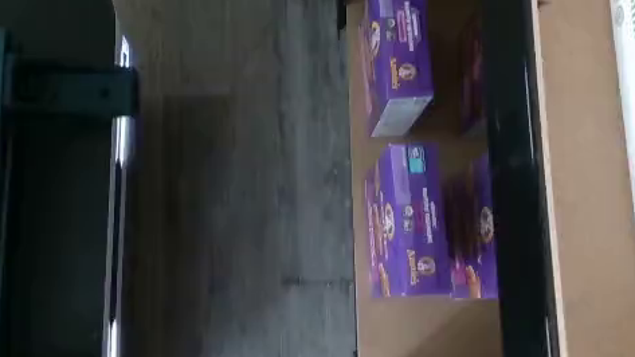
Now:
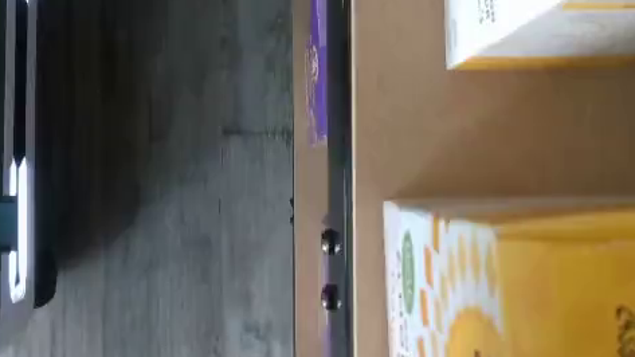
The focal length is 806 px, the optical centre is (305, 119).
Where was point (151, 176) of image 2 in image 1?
[211, 328]
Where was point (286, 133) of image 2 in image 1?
[344, 282]
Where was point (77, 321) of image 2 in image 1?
out of view
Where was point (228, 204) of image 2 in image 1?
[289, 356]
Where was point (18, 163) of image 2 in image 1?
[111, 325]
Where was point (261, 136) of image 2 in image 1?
[319, 285]
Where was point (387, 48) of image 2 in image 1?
[588, 266]
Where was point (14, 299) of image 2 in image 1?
out of view
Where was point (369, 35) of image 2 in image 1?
[571, 254]
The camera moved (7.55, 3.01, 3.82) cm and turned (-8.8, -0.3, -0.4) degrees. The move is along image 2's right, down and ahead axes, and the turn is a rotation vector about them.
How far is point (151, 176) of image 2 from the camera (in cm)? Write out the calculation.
Same point in image 1: (211, 328)
Lens distortion: small
With the camera's turn undone = (211, 328) rotated by (8.8, 0.3, 0.4) degrees = (217, 199)
Disparity in x = 217 - 151 = 66 px
Pixels from centre = 217 - 305 = -88 px
Depth = (focal length × move right - pixels from centre × move ahead) / disparity = (806 × 7.55 - (-88) × 3.82) / 66 = (6085.3 - (-336.16)) / 66 = 6421.46 / 66 = 97.3 cm
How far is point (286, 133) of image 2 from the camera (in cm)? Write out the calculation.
Same point in image 1: (344, 282)
Lens distortion: small
With the camera's turn undone = (344, 282) rotated by (8.8, 0.3, 0.4) degrees = (347, 156)
Disparity in x = 347 - 286 = 61 px
Pixels from centre = 347 - 305 = 42 px
Depth = (focal length × move right - pixels from centre × move ahead) / disparity = (806 × 7.55 - 42 × 3.82) / 61 = (6085.3 - 160.44) / 61 = 5924.86 / 61 = 97.1 cm
